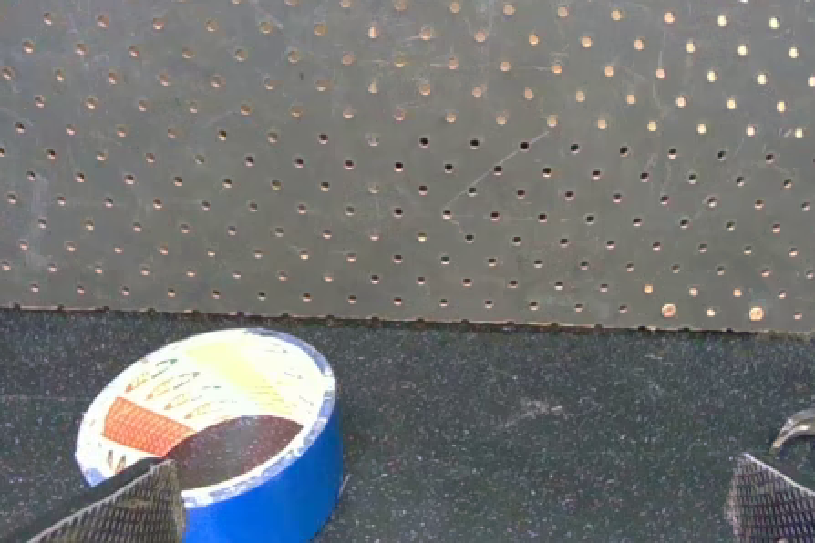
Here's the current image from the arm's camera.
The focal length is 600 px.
From the wrist camera's view, if the gripper slides right, is it moving toward or away from the tape roll at (217, 405)? Away from
Which way should the tape roll at (217, 405) slide to get closer to the centre of the photo, right or left? Right
